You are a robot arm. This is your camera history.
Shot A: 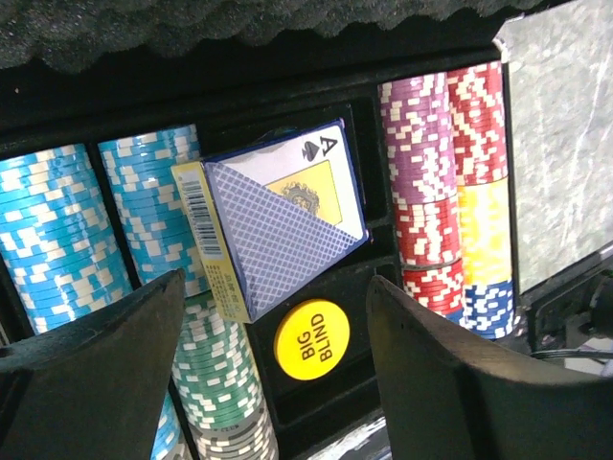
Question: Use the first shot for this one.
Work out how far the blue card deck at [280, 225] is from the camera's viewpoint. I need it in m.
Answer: 0.172 meters

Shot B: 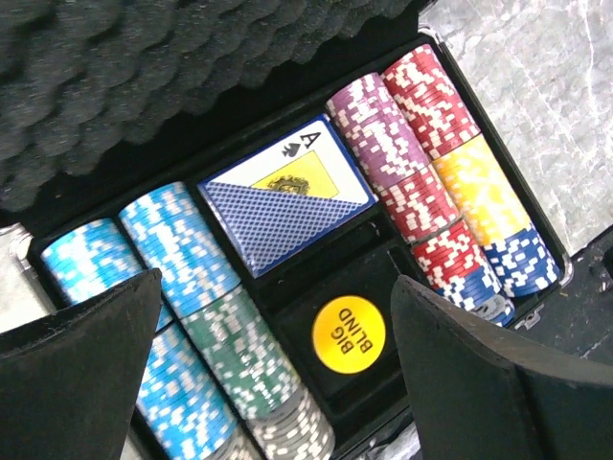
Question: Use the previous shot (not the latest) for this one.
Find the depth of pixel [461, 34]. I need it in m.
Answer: 0.229 meters

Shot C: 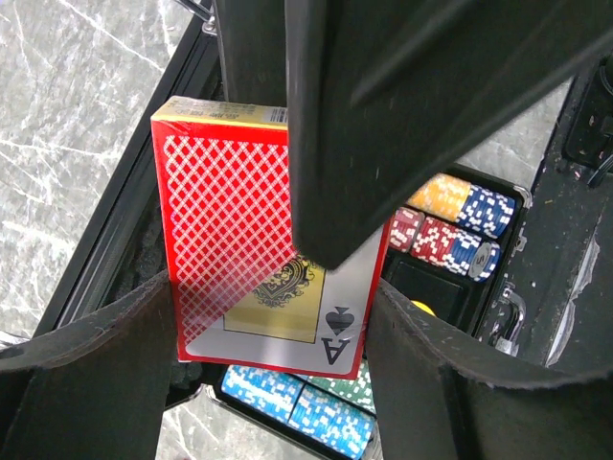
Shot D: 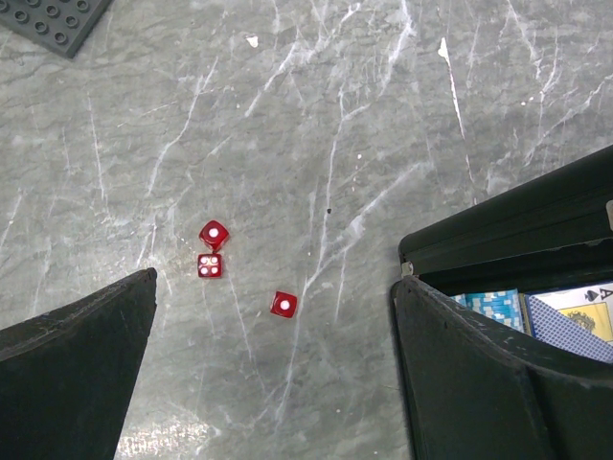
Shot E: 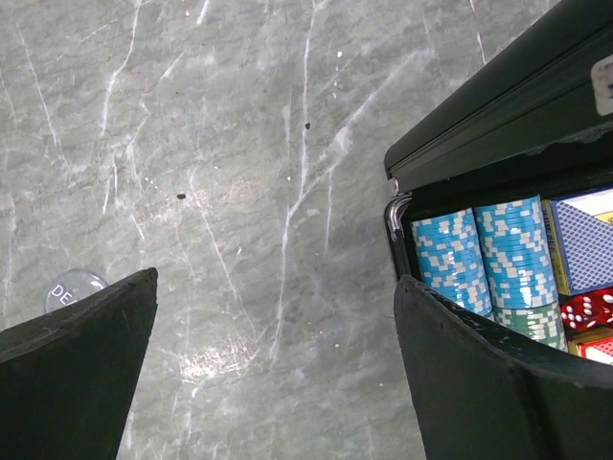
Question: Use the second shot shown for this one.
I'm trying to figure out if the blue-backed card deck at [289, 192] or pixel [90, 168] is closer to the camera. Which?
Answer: Pixel [90, 168]

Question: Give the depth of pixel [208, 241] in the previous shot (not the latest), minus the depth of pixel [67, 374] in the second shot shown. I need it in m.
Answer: 0.227 meters

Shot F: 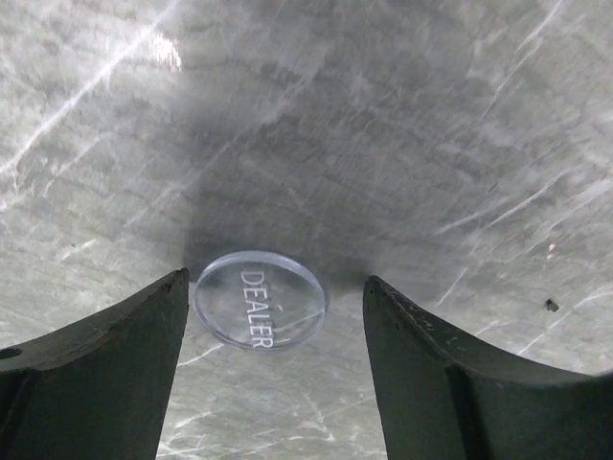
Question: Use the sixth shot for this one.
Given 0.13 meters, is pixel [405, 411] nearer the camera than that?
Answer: Yep

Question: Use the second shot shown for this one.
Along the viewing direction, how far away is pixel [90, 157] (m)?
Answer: 0.207 meters

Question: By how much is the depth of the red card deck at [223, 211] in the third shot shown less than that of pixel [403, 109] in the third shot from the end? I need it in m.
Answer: 0.261 meters

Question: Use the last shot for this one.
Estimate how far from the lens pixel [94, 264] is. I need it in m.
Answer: 0.152 meters

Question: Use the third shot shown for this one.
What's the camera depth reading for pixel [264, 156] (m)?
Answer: 0.104 meters

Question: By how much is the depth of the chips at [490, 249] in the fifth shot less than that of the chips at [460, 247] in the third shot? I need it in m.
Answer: 0.100 meters

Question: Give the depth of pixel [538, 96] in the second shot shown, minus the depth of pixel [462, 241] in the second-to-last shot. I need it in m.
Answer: 0.089 meters

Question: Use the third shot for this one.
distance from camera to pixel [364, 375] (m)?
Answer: 0.359 meters

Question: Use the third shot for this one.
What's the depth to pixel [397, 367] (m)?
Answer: 0.100 meters

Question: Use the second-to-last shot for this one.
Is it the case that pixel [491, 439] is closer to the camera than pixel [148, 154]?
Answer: Yep

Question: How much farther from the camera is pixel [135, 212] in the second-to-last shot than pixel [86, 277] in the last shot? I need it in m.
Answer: 0.136 meters

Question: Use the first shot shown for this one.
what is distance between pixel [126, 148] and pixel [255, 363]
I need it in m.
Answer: 0.117 meters

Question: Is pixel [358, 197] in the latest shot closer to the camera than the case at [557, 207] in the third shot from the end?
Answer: Yep

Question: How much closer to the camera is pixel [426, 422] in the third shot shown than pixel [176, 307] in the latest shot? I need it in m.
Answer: 0.053 meters

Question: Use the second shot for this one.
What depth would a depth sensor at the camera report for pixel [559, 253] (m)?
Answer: 0.291 meters

